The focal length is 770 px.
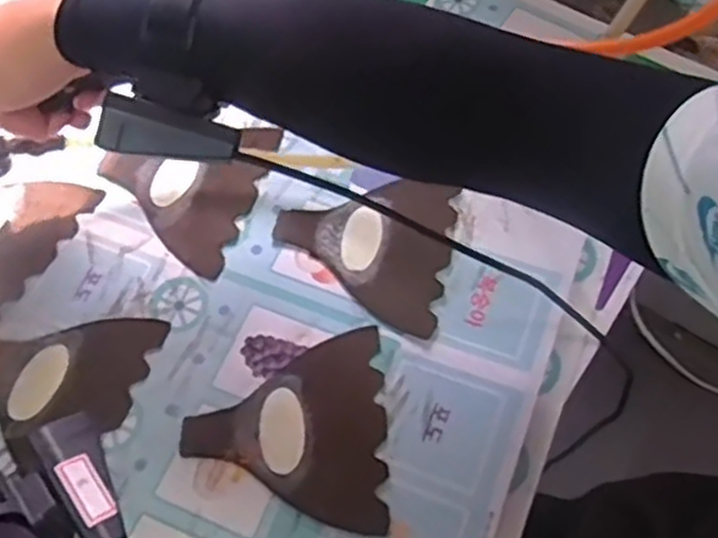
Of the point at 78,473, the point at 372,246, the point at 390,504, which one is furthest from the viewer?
the point at 372,246

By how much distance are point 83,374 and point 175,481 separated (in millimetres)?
94

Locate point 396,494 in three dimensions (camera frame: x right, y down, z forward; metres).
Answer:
(0.023, 0.130, 0.469)

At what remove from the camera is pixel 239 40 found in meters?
0.368

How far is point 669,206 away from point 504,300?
0.755ft

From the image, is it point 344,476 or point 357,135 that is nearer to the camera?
point 357,135

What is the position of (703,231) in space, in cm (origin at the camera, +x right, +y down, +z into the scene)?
(12.6, -1.4, 27.6)

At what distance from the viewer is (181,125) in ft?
1.252

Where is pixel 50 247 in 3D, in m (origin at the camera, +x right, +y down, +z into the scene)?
(-0.216, -0.017, 0.554)

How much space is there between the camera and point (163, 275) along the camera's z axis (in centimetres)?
54.0

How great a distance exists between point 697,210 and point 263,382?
1.006 ft

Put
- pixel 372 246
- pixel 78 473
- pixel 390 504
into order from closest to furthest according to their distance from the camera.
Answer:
pixel 78 473
pixel 390 504
pixel 372 246

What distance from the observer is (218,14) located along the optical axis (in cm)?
36.6

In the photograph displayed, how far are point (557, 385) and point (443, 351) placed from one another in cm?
7.6

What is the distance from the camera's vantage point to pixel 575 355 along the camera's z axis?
0.504 meters

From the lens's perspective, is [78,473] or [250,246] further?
[250,246]

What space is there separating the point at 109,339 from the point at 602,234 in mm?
334

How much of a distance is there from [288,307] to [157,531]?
152mm

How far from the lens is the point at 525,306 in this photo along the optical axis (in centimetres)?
50.2

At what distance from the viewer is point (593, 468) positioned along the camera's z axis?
0.884 meters

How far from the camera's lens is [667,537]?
58.4 cm

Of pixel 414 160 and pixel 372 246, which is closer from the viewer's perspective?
pixel 414 160

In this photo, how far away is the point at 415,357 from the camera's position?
1.648 feet
